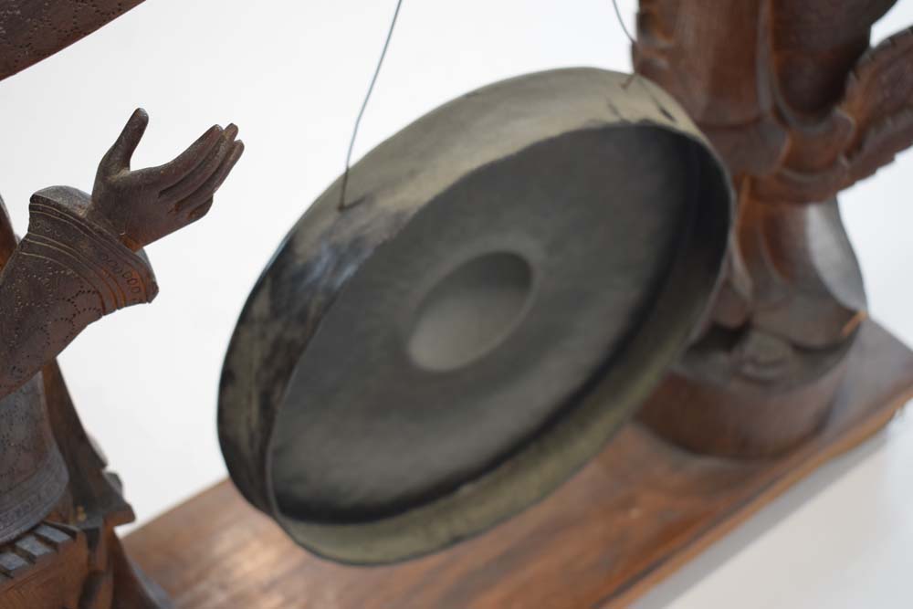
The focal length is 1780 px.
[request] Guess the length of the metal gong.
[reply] about 0.210 m
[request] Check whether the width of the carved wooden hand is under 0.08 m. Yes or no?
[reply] yes
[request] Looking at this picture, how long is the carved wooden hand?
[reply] about 0.050 m
